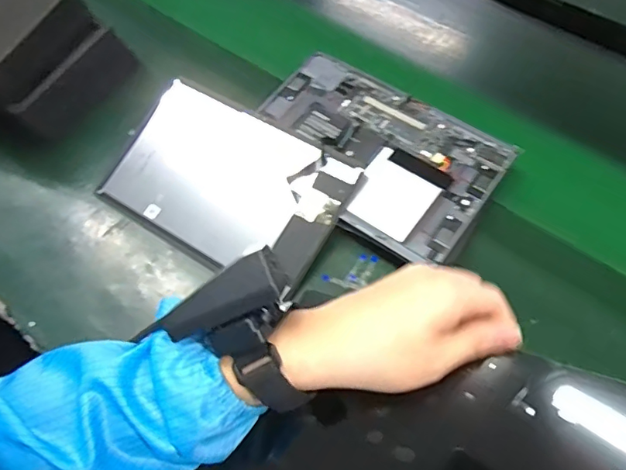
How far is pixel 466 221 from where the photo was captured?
1.546 ft

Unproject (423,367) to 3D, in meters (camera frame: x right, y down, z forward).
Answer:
(0.064, 0.076, 0.290)

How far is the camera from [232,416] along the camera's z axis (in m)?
0.288

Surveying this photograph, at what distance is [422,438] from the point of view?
2.126 ft

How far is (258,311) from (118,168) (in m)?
0.352

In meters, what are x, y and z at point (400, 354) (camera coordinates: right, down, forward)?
(0.050, 0.068, 0.286)

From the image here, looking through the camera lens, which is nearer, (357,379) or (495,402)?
(357,379)

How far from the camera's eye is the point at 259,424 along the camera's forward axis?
37.1 cm

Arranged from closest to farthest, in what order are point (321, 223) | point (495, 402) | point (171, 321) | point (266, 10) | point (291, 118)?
point (171, 321) → point (321, 223) → point (291, 118) → point (495, 402) → point (266, 10)

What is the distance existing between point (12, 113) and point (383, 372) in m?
0.493

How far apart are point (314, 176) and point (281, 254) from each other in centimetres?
8.5

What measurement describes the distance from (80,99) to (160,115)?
0.108m

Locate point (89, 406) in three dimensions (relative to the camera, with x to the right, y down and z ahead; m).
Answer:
(-0.125, 0.096, 0.281)

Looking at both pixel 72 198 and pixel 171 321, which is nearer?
pixel 171 321

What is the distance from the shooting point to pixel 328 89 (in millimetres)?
561

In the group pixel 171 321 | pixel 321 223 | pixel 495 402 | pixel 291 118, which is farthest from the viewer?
pixel 495 402

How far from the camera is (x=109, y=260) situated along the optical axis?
50.4 cm

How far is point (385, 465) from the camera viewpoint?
657 millimetres

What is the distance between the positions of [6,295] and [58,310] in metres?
0.064

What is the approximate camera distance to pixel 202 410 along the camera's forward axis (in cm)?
27.7

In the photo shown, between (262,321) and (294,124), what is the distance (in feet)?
1.020

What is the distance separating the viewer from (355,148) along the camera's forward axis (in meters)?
0.522

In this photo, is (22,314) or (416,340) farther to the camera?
(22,314)
